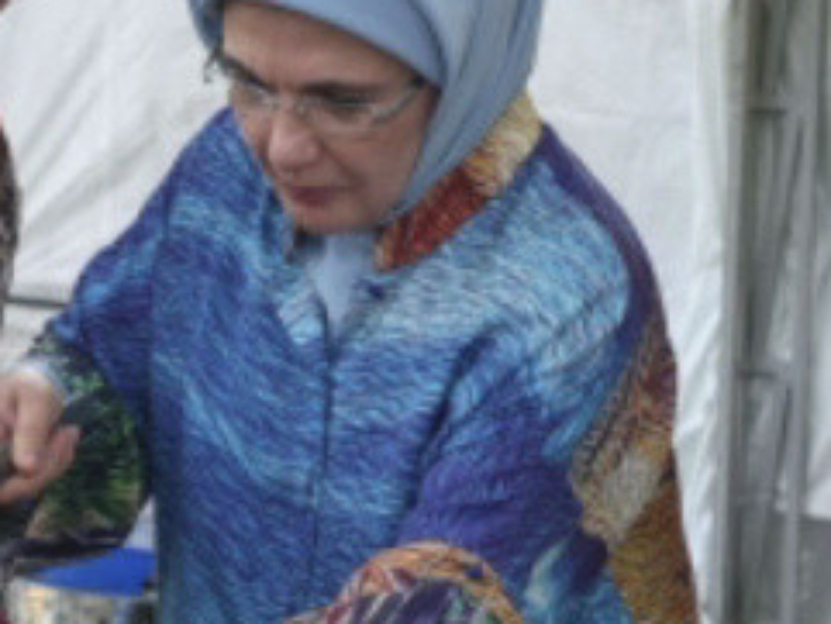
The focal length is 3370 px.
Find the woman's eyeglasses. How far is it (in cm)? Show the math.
Position in the image: (308, 105)
Endpoints: (205, 81), (401, 112)
Apparent span = sqrt((401 - 205)^2 + (112 - 81)^2) = 198 px
Real span: about 14.3 cm
Depth = focal length * real span / apparent span = 3370 * 14.3 / 198 = 243.4 cm
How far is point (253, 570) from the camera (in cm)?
257.7
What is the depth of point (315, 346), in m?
2.522
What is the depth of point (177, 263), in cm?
266.1
